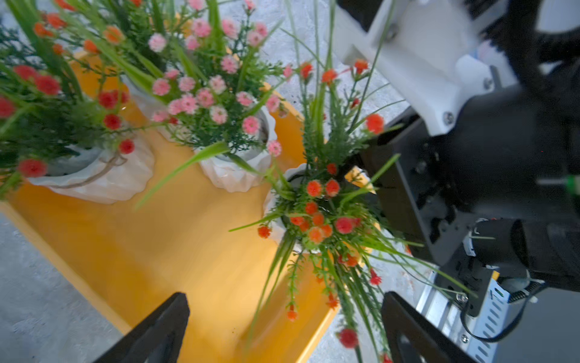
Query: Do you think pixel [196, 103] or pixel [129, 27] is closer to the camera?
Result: Pixel [196, 103]
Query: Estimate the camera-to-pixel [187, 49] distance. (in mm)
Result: Approx. 130 mm
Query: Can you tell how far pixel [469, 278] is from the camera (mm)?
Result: Approx. 300 mm
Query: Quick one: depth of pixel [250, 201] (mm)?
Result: Approx. 271 mm
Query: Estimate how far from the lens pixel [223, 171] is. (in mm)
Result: Approx. 210 mm
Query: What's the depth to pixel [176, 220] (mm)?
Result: Approx. 250 mm
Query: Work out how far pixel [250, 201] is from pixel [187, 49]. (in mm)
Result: Approx. 175 mm
